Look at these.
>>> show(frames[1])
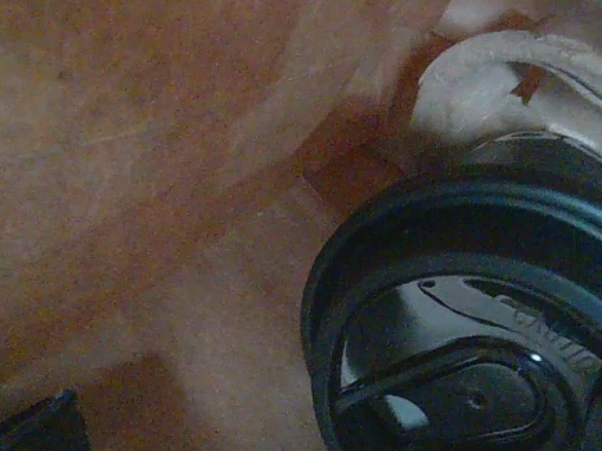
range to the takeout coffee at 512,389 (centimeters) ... 10
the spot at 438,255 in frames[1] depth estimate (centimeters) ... 9
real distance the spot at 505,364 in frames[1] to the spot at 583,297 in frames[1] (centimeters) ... 2
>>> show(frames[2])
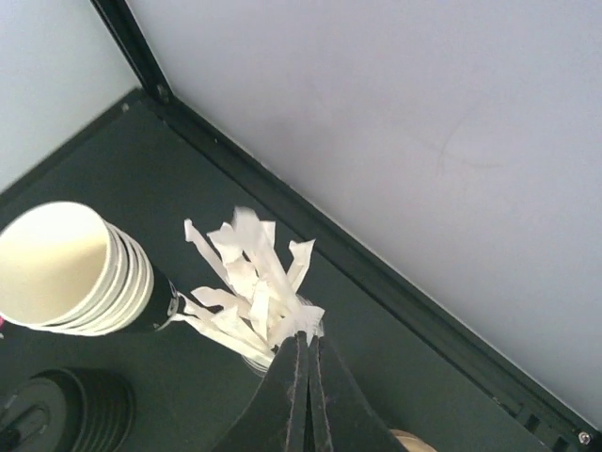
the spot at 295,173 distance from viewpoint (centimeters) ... 45
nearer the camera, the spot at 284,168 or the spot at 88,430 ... spot at 88,430
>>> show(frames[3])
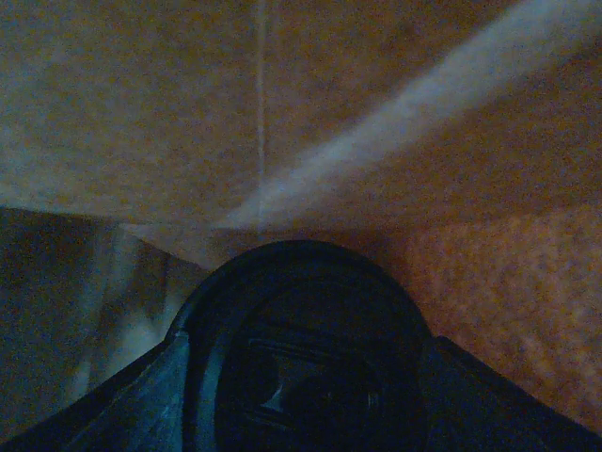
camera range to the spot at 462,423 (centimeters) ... 8
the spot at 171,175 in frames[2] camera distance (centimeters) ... 47
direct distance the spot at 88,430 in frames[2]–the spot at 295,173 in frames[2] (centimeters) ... 33
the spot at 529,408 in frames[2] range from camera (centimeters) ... 37
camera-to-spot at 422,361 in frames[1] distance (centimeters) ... 10
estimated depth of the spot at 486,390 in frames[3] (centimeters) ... 7
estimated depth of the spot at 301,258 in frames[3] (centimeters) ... 12
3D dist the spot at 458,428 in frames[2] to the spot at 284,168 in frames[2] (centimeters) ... 34
